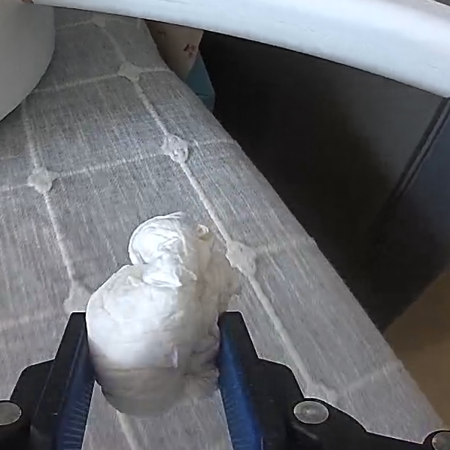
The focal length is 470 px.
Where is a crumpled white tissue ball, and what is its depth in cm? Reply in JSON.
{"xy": [159, 319], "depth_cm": 10.7}
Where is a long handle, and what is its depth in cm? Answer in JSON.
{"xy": [268, 10], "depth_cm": 16.5}
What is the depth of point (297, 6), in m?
0.16
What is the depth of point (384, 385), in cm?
16.2
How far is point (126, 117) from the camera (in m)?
0.25
